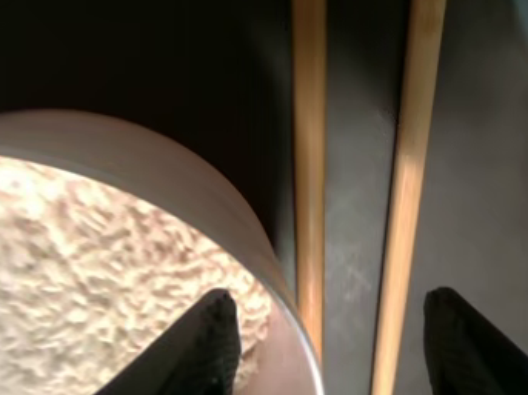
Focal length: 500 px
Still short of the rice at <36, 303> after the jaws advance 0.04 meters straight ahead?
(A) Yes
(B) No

B

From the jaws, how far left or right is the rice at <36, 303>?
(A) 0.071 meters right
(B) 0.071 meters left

B

